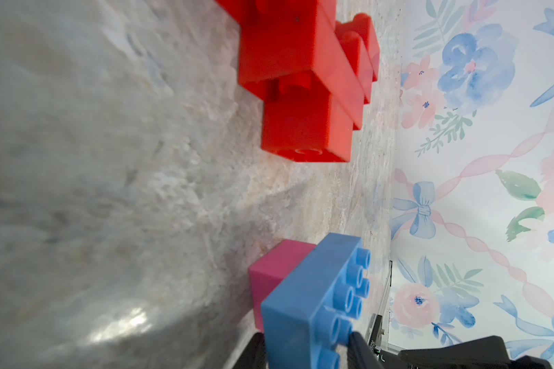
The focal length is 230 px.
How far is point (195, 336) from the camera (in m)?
0.075
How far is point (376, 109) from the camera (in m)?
0.301
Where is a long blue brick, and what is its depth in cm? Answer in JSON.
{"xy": [304, 314], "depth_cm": 7.3}
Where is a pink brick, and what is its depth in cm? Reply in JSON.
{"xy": [271, 270], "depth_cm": 9.5}
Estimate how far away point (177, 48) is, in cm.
6.1
